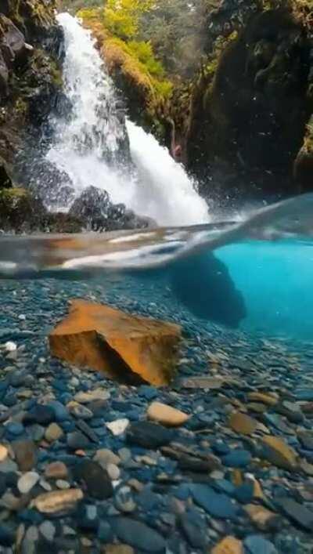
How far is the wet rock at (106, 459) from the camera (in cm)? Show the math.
Edge pixels: (93, 458), (119, 458)
Real span ≈ 2.9 cm
Span in pixels = 119 − 93 = 26 px
Focal length ≈ 240 px
Distance = focal length × real span ÷ span in pixels = 240 × 2.9 ÷ 26 = 26.8 cm
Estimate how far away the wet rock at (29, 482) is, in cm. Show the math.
Edge pixels: (35, 472), (19, 492)
Real span ≈ 2.6 cm
Span in pixels = √((35 − 19)² + (492 − 472)²) = 26 px
Distance = focal length × real span ÷ span in pixels = 240 × 2.6 ÷ 26 = 24.0 cm
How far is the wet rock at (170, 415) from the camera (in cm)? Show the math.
Edge pixels: (147, 408), (186, 422)
Real span ≈ 5.5 cm
Span in pixels = √((186 − 147)² + (422 − 408)²) = 41 px
Distance = focal length × real span ÷ span in pixels = 240 × 5.5 ÷ 41 = 32.2 cm
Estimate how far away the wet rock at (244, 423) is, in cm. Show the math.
Edge pixels: (229, 423), (256, 423)
Real span ≈ 3.7 cm
Span in pixels = 256 − 229 = 27 px
Distance = focal length × real span ÷ span in pixels = 240 × 3.7 ÷ 27 = 32.9 cm
